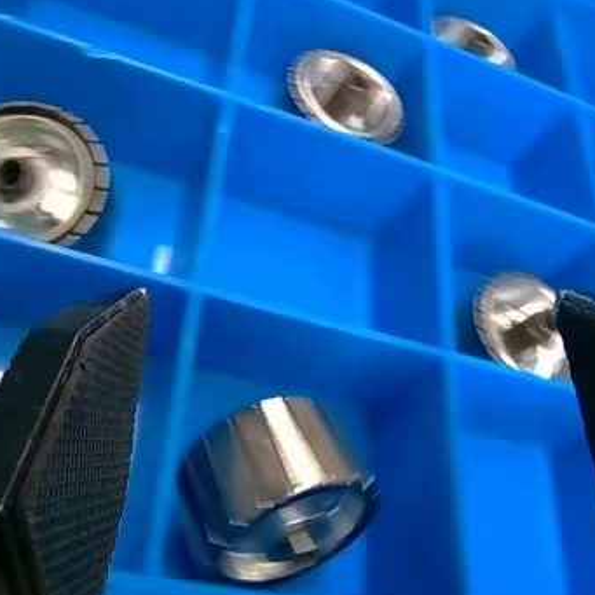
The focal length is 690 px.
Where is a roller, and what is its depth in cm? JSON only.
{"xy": [274, 489], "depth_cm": 11.9}
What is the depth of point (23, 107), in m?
0.146
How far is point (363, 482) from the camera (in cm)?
12.9
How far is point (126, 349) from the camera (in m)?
0.094
